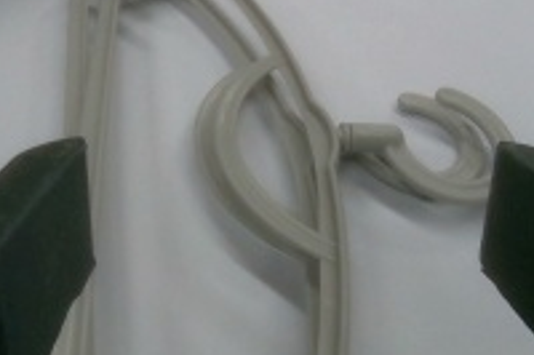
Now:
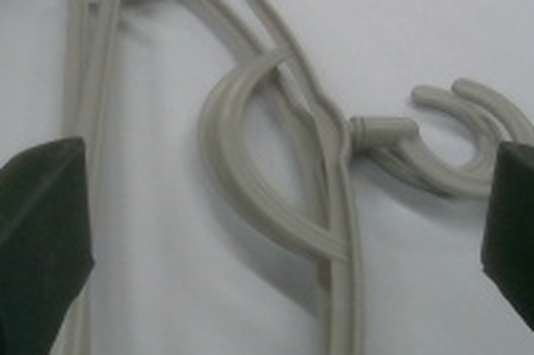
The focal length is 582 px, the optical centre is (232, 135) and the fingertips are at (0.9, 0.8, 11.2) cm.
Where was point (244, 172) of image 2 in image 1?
[238, 174]
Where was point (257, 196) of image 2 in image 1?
[250, 198]
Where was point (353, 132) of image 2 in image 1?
[342, 137]
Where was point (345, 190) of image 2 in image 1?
[333, 194]
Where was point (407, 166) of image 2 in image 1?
[392, 171]
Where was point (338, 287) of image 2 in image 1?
[326, 286]
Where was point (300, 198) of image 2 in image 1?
[291, 201]
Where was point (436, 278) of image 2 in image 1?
[418, 278]
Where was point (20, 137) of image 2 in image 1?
[21, 137]
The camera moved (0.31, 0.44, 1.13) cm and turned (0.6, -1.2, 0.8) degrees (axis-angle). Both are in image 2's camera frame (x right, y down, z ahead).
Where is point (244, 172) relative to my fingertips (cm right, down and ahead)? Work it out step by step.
Same point in image 1: (238, 174)
Lens distortion: small
With the camera's turn undone = (238, 174) rotated by (-0.6, 1.2, -0.8) degrees = (251, 180)
Parallax in y = 180 - 172 = 8 px, too small to triangulate
Depth by eye ≈ 23.0 cm
Right of the camera = (x - centre x) * depth / focal length = (244 - 232) * 23.0 / 582 = 0.5 cm
Down from the camera = (y - centre y) * depth / focal length = (172 - 135) * 23.0 / 582 = 1.5 cm
From the fingertips = (right, down, depth) - fingertips = (0.5, 1.5, 23.0) - (0.9, 0.8, 11.2) = (-0.4, 0.7, 11.8) cm
Between the fingers? no
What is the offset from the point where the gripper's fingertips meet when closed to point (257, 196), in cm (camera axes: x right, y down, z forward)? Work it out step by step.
Same point in image 1: (250, 198)
Lens distortion: small
With the camera's turn undone = (250, 198) rotated by (-0.6, 1.2, -0.8) degrees = (263, 204)
Parallax in y = 204 - 196 = 8 px, too small to triangulate
Depth by eye ≈ 22.1 cm
Right of the camera = (x - centre x) * depth / focal length = (257 - 232) * 22.1 / 582 = 0.9 cm
Down from the camera = (y - centre y) * depth / focal length = (196 - 135) * 22.1 / 582 = 2.3 cm
From the fingertips = (right, down, depth) - fingertips = (0.9, 2.3, 22.1) - (0.9, 0.8, 11.2) = (0.0, 1.5, 10.9) cm
Between the fingers? no
